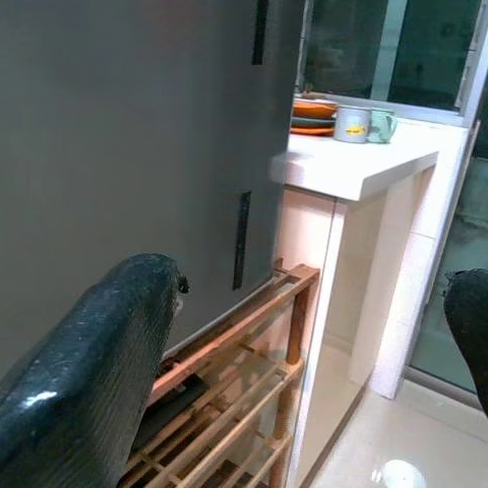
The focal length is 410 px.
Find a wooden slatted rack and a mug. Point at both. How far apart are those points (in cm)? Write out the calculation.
Wooden slatted rack: pixel (186, 452), depth ≈ 50.8 cm
Mug: pixel (382, 119), depth ≈ 96.0 cm
Difference across the image ≈ 65.3 cm
Depth difference = 96.0 − 50.8 = 45.2 cm
Straight-line distance = √(difference across the image² + depth difference²) = √(65.3² + 45.2²) = 79.4 cm
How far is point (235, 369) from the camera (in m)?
0.64
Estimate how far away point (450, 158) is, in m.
1.00
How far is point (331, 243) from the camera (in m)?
0.64
